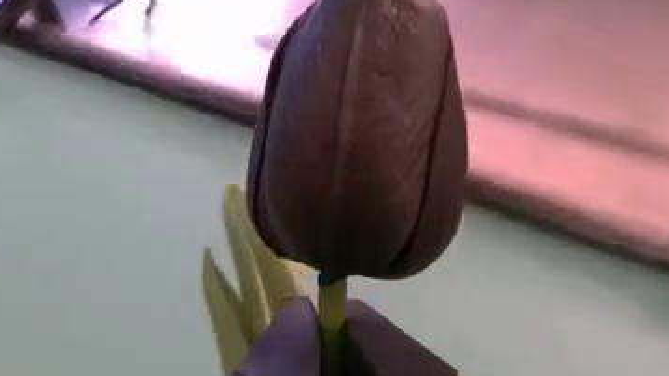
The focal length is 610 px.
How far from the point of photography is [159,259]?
36.4 cm

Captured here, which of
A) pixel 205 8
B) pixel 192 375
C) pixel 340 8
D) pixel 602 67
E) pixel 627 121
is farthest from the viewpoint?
pixel 205 8

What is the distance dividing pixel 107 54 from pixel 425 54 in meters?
0.493

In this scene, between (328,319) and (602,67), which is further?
(602,67)

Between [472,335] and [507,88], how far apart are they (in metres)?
1.829

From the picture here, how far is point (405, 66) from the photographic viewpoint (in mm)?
86

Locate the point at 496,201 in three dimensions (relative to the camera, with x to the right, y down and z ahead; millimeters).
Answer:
(100, 9, 389)

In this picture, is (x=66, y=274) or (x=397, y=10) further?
(x=66, y=274)

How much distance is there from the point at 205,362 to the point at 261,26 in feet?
7.214

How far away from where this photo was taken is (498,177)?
396 mm

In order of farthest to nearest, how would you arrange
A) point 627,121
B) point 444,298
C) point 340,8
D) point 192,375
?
point 627,121
point 444,298
point 192,375
point 340,8

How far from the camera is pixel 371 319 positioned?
95mm

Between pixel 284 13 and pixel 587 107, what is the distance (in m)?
1.188

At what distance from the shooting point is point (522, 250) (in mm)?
364

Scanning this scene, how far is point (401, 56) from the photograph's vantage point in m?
0.085

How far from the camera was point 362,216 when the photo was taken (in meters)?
0.086

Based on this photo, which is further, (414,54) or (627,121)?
(627,121)

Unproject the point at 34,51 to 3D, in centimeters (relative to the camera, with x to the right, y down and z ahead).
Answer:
(-28.6, -13.1, 56.0)

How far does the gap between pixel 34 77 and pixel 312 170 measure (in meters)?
0.524

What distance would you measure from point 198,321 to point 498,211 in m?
0.196

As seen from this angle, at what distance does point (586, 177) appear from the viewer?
67.16 inches

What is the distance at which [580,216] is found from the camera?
14.62 inches

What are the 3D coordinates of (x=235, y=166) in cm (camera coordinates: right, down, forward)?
(-7.1, -1.5, 42.7)
